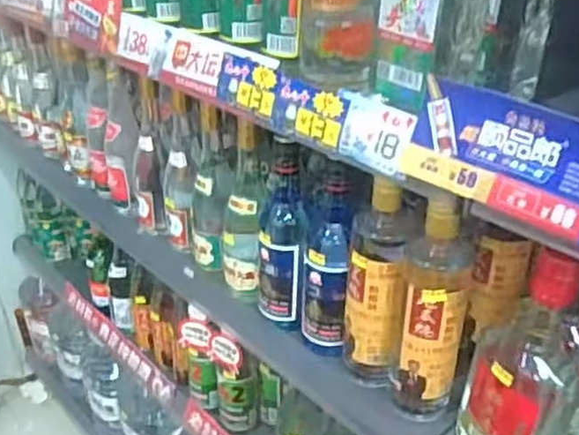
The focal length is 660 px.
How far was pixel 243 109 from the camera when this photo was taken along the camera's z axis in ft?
2.232

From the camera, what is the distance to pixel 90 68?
99.9cm

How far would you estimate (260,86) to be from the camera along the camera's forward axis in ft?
2.163

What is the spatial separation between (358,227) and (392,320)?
0.339 ft

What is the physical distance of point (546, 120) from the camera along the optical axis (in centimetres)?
48.3

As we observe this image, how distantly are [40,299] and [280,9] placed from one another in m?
1.202

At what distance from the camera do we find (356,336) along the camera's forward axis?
29.47 inches

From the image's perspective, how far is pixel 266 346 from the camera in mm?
919

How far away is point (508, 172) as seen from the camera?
503mm

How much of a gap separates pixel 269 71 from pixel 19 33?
27.33 inches

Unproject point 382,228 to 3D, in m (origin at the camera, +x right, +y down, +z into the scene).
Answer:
(0.090, 0.012, 0.678)

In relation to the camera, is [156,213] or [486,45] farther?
[156,213]

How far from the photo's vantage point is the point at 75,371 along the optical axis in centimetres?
152.9

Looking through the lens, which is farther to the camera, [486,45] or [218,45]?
[218,45]

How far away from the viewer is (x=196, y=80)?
0.726 m

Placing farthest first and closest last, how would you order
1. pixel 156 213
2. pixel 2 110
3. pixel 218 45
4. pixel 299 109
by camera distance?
pixel 2 110, pixel 156 213, pixel 218 45, pixel 299 109

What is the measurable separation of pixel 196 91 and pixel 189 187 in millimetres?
200

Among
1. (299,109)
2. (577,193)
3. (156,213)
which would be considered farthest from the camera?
(156,213)

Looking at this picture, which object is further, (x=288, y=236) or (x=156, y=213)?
(x=156, y=213)

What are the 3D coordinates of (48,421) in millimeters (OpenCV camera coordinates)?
(-675, 571, 1747)

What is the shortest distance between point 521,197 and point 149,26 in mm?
478

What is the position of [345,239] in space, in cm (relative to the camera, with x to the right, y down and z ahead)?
(5.8, 2.4, 72.4)

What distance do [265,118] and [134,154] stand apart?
0.395 meters
